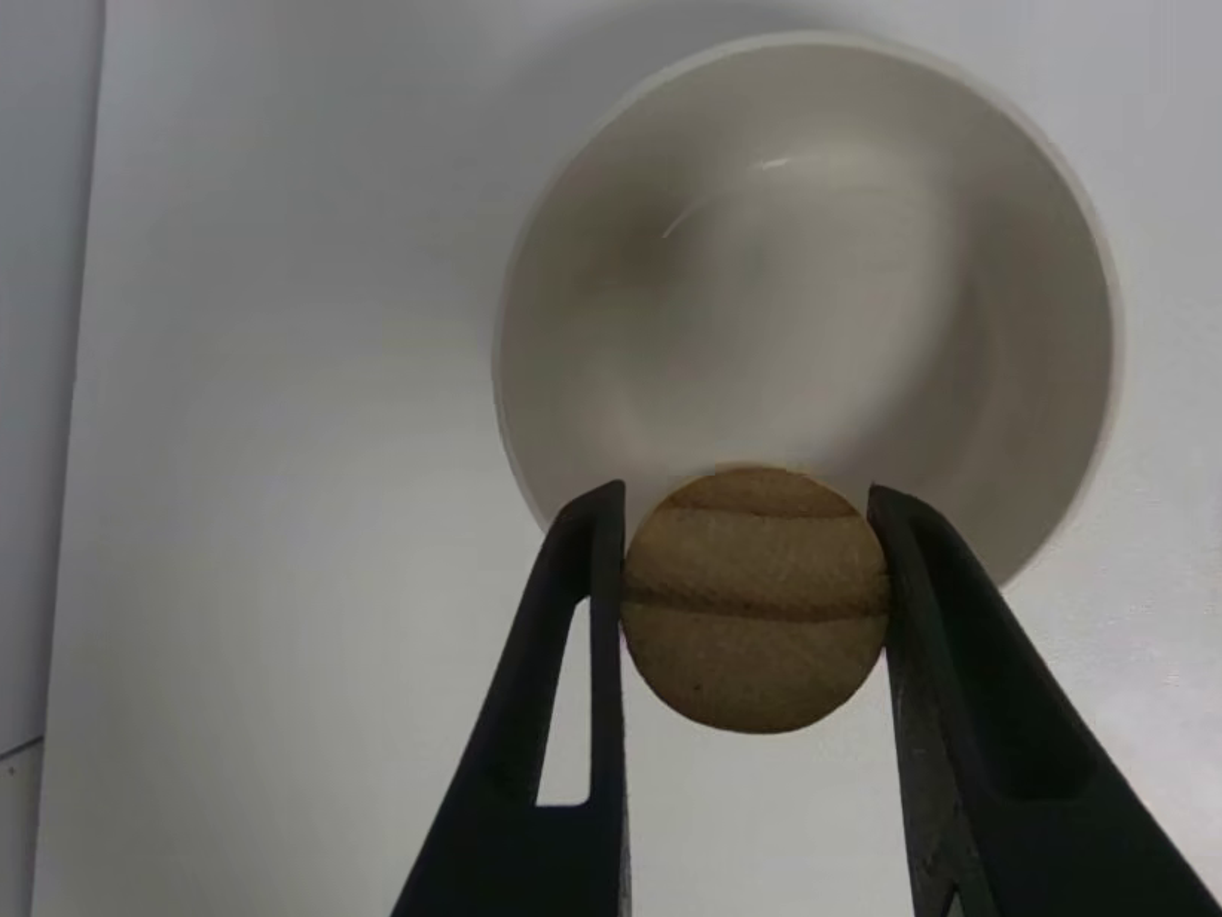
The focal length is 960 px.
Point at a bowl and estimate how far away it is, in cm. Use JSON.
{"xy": [1039, 268], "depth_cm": 18.9}
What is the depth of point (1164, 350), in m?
0.218
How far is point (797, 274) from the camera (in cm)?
22.5
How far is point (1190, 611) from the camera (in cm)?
22.7
